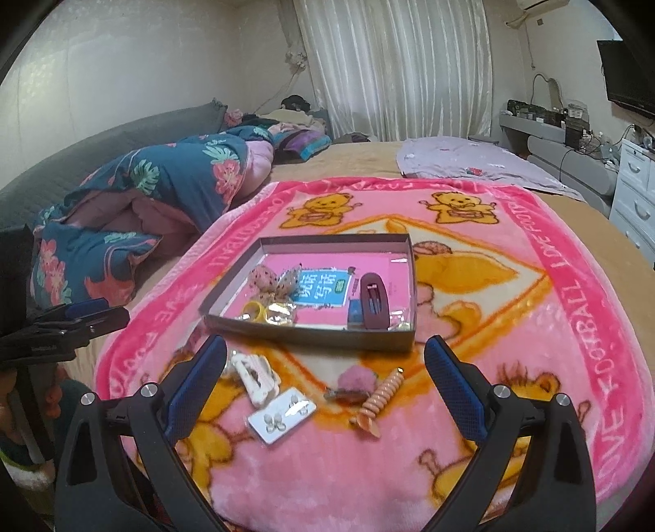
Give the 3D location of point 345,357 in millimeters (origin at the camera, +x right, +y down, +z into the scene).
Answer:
(24, 106, 288)

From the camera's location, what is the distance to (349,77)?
2139mm

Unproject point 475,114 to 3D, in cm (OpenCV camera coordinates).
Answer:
(166.1, -170.9, 201.9)

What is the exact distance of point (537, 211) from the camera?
492mm

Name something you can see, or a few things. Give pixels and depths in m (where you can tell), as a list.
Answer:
- peach spiral clip [378, 402]: 0.215 m
- earring card [283, 413]: 0.220 m
- maroon clip [373, 300]: 0.315 m
- lilac cloth [470, 163]
- shallow brown box [310, 334]: 0.290 m
- pink pompom clip [355, 382]: 0.225 m

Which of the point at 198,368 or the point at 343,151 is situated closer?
the point at 198,368

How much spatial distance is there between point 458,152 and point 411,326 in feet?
4.05

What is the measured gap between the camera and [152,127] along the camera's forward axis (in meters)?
1.20

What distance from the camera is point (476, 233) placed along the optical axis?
462mm

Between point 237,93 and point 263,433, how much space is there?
9.880ft

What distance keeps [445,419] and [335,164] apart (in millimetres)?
1159

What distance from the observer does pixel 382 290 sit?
1.067 ft

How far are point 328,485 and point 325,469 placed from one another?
17 mm

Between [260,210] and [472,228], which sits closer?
[472,228]

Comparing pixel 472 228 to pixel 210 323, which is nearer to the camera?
pixel 210 323

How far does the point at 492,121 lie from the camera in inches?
79.41

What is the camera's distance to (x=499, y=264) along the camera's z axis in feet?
1.21

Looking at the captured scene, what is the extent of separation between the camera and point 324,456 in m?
0.19
